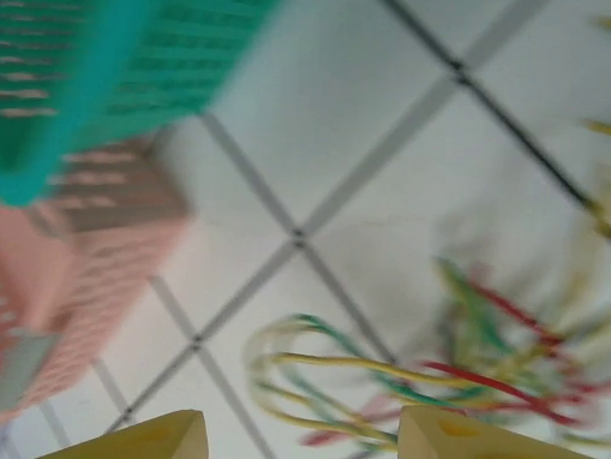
For point <131, 45> versus point <221, 17>, closer to the camera is point <131, 45>.
The distance from the camera to point <155, 453> is 6.9 centimetres.
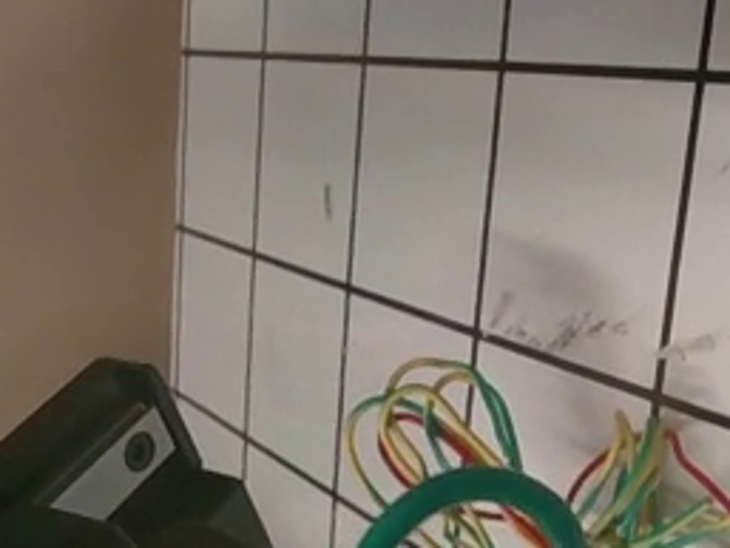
For point <600, 393> versus point <120, 129>, closer to the camera is point <600, 393>.
The distance from the camera to point <614, 427> is 36.8 centimetres.
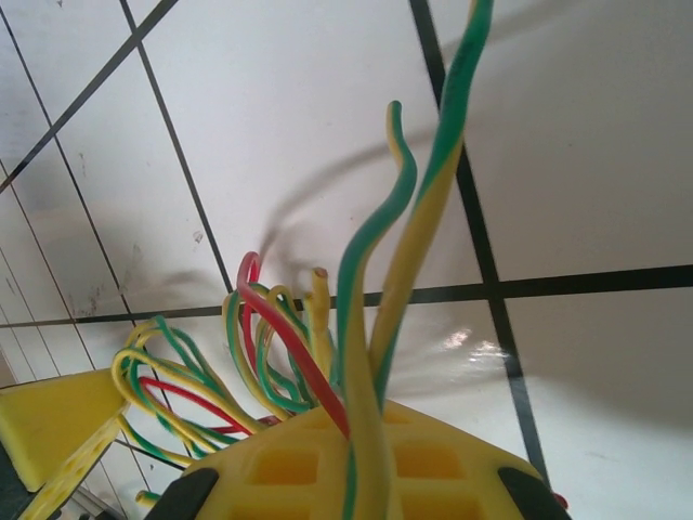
For point <560, 62> versus point <337, 35>, closer to the camera is point <560, 62>.
The distance from the camera to point <204, 477> is 6.1 centimetres.
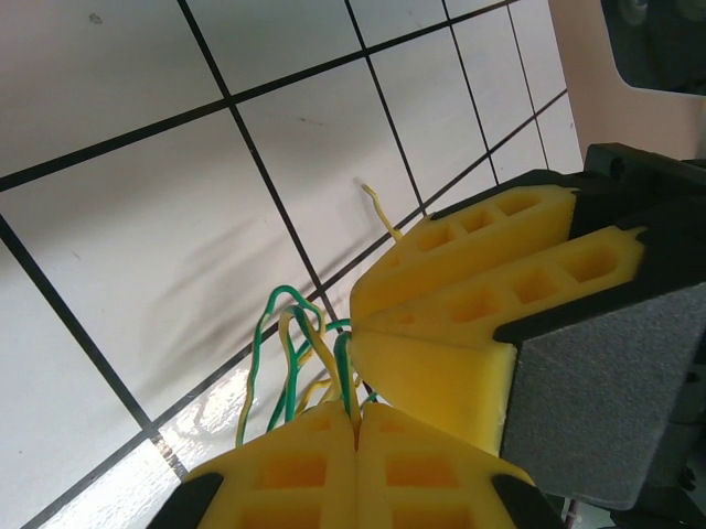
For point <120, 302> versus point <613, 118>, closer to the camera is point <120, 302>.
The distance from the camera to point <210, 270> is 18.6 centimetres.
